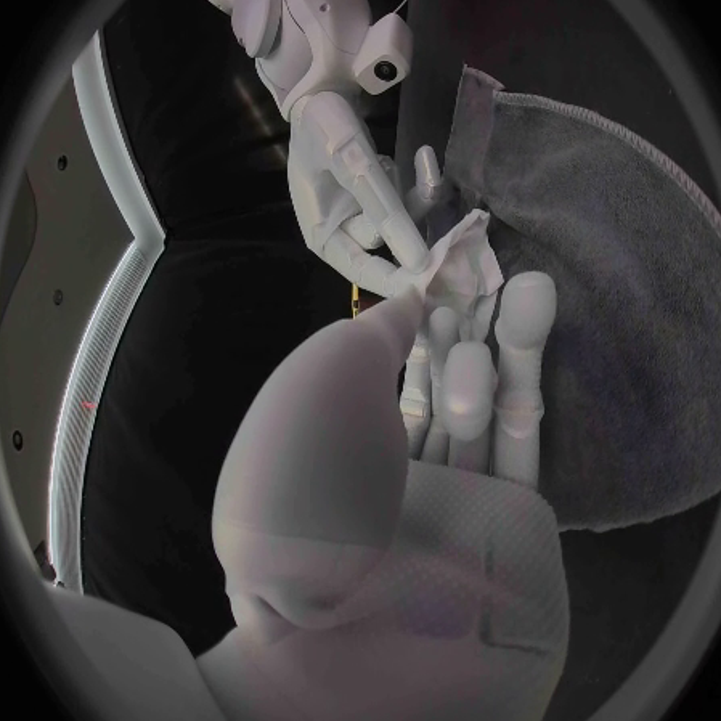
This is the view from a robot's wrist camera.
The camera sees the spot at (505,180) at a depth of 0.119m.
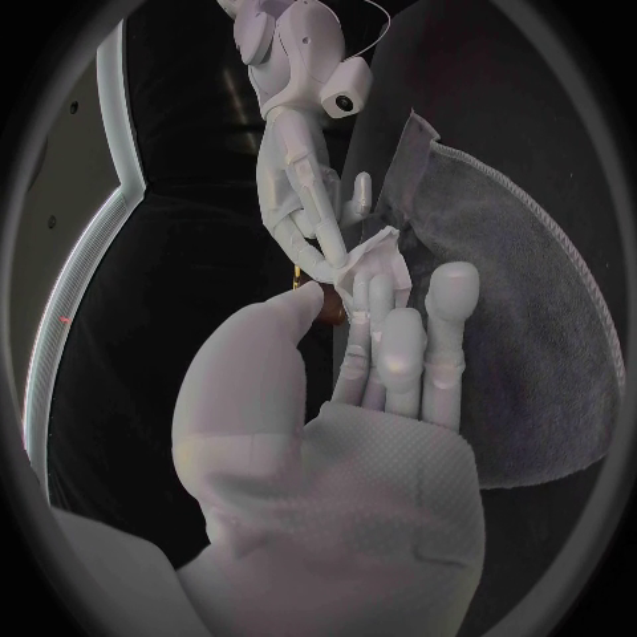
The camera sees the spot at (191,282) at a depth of 0.765m.
